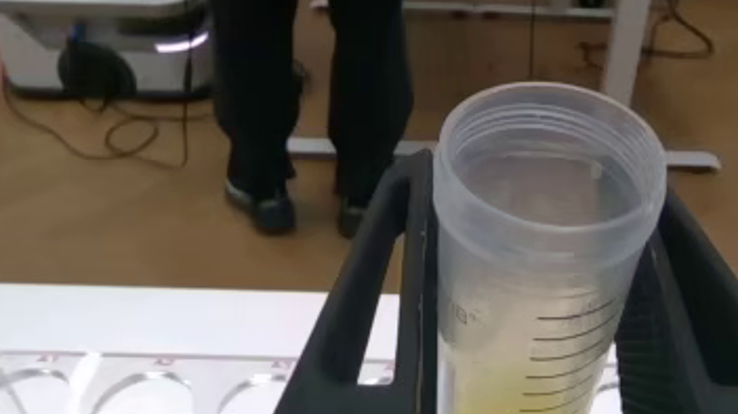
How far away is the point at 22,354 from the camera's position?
33.1cm

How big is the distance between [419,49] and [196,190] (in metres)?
0.927

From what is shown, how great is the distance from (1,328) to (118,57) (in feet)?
5.528

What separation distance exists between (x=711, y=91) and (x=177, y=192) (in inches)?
59.77

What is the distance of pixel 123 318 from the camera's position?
345 millimetres

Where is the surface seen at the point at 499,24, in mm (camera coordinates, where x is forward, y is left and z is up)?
(2351, -461, 641)

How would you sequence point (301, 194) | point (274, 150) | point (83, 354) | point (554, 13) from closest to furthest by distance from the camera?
point (83, 354) → point (274, 150) → point (301, 194) → point (554, 13)

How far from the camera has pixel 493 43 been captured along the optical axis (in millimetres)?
2243

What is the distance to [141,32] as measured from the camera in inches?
74.80

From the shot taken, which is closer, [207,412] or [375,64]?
[207,412]

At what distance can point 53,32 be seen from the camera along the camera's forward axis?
190.8 centimetres

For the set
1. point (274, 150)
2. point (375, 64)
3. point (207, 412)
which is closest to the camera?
point (207, 412)

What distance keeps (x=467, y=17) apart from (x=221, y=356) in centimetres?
225.8

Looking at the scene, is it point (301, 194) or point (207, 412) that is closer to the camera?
point (207, 412)

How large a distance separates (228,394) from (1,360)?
0.110 metres

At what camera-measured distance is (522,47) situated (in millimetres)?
2208

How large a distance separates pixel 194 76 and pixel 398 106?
832 millimetres

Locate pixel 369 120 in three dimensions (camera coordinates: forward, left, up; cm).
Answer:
(131.2, -0.6, 16.4)

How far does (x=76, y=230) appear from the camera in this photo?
5.091ft

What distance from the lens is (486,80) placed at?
2.028 metres

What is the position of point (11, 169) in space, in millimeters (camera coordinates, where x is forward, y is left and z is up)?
(1751, 836, 90)

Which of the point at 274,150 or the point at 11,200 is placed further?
the point at 11,200

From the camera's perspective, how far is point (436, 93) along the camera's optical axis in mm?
1979
